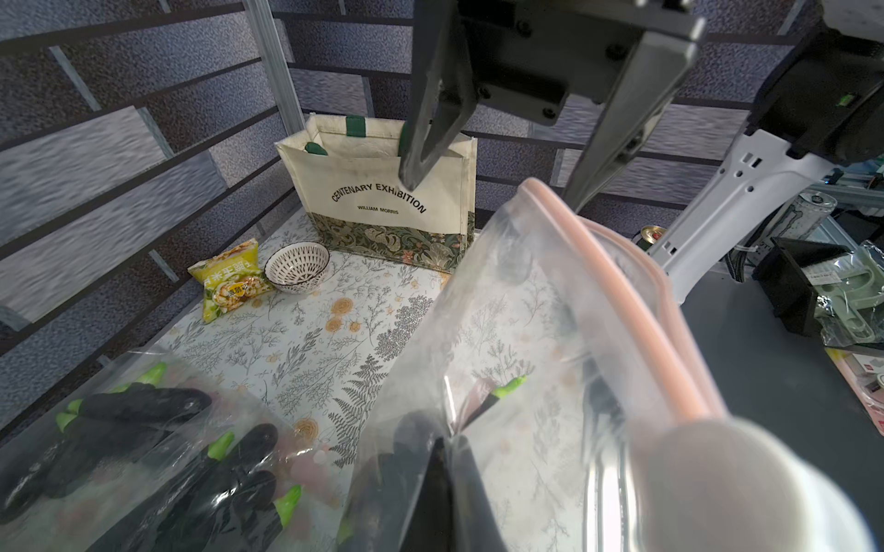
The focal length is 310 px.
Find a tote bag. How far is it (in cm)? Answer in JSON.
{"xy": [373, 219], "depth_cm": 61.1}
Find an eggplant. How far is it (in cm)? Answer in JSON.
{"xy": [130, 535], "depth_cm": 32.0}
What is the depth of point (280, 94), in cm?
72.1
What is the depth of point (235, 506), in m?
0.345
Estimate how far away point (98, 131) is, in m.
0.450
